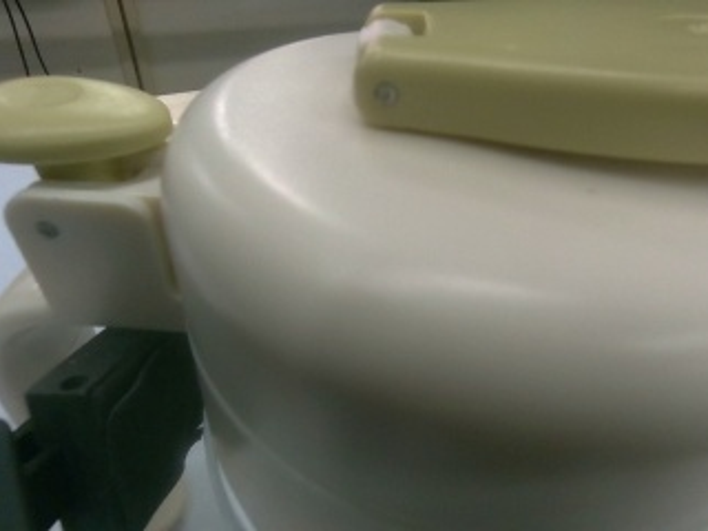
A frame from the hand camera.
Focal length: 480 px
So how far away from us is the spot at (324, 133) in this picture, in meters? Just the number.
0.06
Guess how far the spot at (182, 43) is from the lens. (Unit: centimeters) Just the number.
131
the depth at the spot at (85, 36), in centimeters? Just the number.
117
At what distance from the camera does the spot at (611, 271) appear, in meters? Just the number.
0.05
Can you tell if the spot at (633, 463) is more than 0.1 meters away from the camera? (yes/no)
No.
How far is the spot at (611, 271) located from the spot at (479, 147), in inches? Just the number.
1
